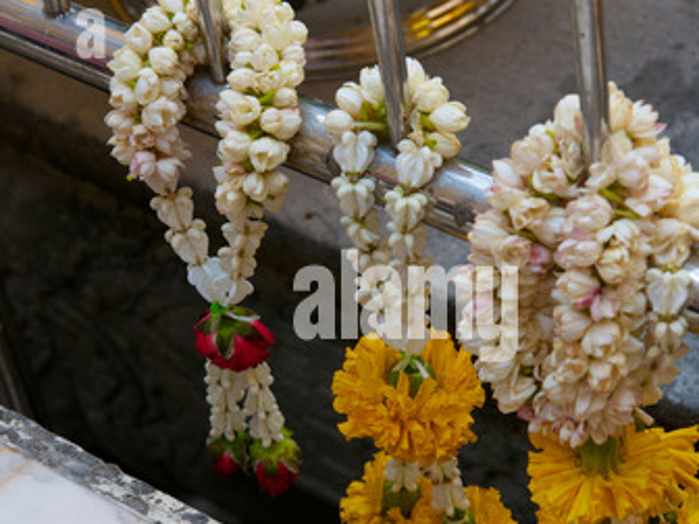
[request] I'd like to know how much farther the marigold garland at (x=404, y=350) is than the hanging flower garland at (x=596, y=364) from where the camera is. (Unit: cm) Roughly is fine.
[reply] ~10 centimeters
[request] I'd like to know how much farther pixel (x=254, y=348) is than the yellow marigold flower at (x=610, y=475) from where the camera is. (Unit: cm) Roughly is fine.
[reply] ~12 centimeters
[request] I'd like to know how much farther the red rose bud at (x=231, y=337) is than pixel (x=479, y=310) from where the camera is. (Unit: cm) Roughly is fine.
[reply] ~15 centimeters
